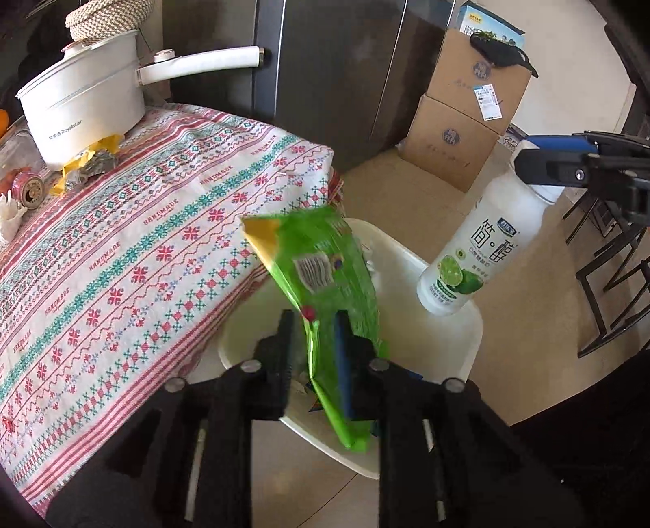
farther object (the spot at pixel (322, 41) | the spot at pixel (469, 228)): the spot at pixel (322, 41)
farther object (the spot at pixel (301, 127) | the spot at pixel (144, 318)): the spot at pixel (301, 127)
farther object (the spot at pixel (251, 318) | the spot at pixel (368, 208)): the spot at pixel (368, 208)
